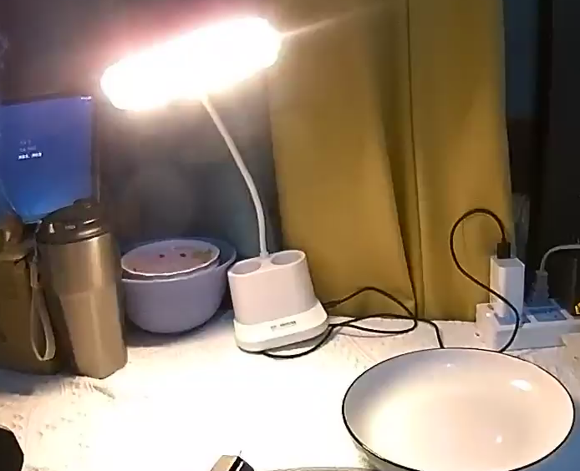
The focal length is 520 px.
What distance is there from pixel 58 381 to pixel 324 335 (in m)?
0.300

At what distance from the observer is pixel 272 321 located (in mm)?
569

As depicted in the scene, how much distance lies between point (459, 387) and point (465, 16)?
1.143 ft

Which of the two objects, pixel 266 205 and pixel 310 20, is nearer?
pixel 310 20

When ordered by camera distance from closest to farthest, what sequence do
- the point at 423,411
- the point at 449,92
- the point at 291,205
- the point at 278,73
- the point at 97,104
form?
1. the point at 423,411
2. the point at 449,92
3. the point at 278,73
4. the point at 291,205
5. the point at 97,104

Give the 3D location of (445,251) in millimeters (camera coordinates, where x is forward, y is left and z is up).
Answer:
(549, -169, -17)

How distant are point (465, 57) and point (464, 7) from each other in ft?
0.168

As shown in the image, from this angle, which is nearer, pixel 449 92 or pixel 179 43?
pixel 179 43

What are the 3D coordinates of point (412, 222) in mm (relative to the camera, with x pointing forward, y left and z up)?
(557, -134, 15)

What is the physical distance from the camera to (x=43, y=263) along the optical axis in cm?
47.1

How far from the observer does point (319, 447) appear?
1.218 feet

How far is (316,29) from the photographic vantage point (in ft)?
1.621

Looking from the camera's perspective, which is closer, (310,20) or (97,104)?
(310,20)

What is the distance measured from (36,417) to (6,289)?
0.449ft

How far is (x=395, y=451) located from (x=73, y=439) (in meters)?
0.280

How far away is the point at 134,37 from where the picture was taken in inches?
23.82

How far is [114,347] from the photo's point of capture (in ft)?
1.672

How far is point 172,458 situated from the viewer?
37.2cm

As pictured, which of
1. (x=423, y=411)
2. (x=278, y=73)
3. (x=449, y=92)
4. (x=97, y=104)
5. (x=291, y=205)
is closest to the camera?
(x=423, y=411)

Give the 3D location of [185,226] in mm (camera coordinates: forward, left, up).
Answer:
(687, 142, 15)

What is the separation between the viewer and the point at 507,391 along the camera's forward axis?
389 millimetres

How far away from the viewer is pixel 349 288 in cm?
60.7

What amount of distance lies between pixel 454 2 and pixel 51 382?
0.554m
